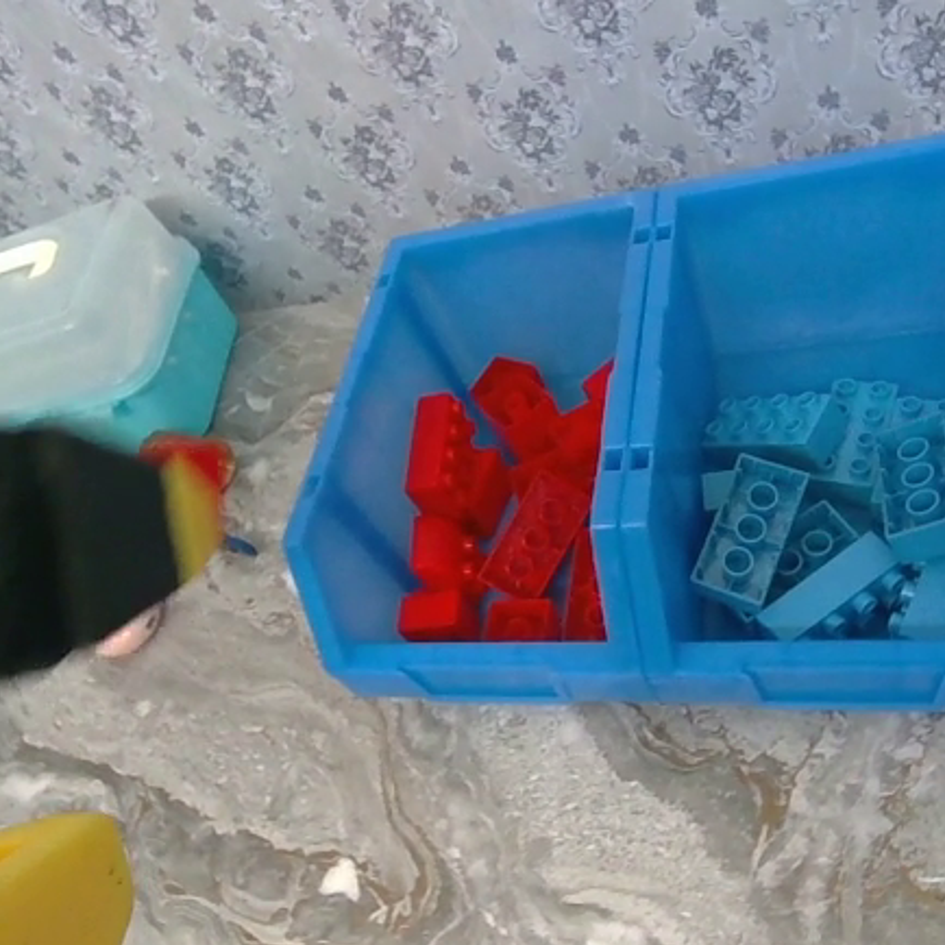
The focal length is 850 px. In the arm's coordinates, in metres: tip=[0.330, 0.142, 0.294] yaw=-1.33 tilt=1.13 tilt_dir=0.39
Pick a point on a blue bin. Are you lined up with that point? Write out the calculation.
Blue bin: at (695, 665)
Spot straight below the gripper: below the image
Error right in the image ~ -0.006 m
Error up in the image ~ 0.135 m
Image right, in the arm's axes = (cos(yaw), sin(yaw)) = (cos(-1.33), sin(-1.33)) = (0.238, -0.971)
Image up, in the arm's axes = (-sin(yaw), cos(yaw)) = (0.971, 0.238)
Move = error right * image right + error up * image up = -0.006 * (0.238, -0.971) + 0.135 * (0.971, 0.238) = (0.130, 0.038) m
Goal = tip + move = (0.330, 0.142) + (0.130, 0.038) = (0.460, 0.180) m
Distance to move = sqrt(0.130**2 + 0.038**2) = 0.135 m
Lined up (within 0.02 m)? 0.135 >= 0.02, so no
